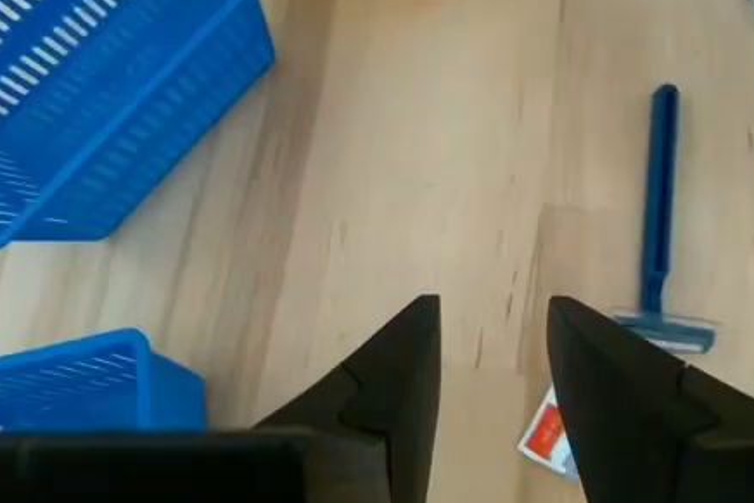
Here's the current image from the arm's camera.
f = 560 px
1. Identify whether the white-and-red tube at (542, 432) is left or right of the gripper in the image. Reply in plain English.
Compared with the jaws, the white-and-red tube at (542, 432) is off to the right.
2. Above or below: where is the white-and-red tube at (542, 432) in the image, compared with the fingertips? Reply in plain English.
In the image, the white-and-red tube at (542, 432) is below the fingertips.
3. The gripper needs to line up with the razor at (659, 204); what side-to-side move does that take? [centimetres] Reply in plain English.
Measured left/right from the fingertips, the razor at (659, 204) sits 8.0 centimetres to the right.
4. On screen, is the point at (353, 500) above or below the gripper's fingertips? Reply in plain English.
The point at (353, 500) appears below the gripper's fingertips in the photo.
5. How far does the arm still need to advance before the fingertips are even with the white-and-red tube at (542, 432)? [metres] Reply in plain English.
Looking down the gripper's axis, the fingertips are behind the white-and-red tube at (542, 432) by 0.082 metres.
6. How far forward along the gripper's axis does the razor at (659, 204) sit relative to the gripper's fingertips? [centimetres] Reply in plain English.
The axial distance from the jaws to the razor at (659, 204) is 12.8 centimetres.
